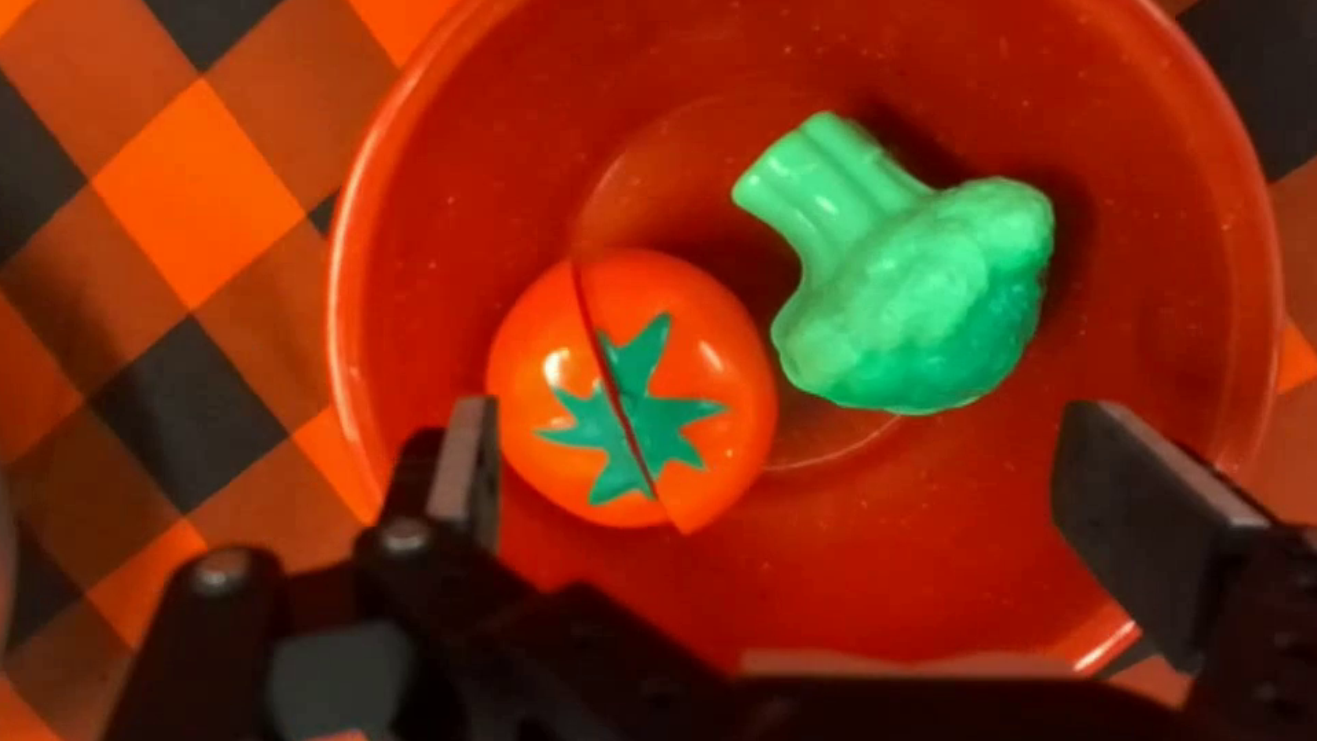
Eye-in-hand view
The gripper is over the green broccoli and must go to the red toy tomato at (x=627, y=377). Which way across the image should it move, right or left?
left

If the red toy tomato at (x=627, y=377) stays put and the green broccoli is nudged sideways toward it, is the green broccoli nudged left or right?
left

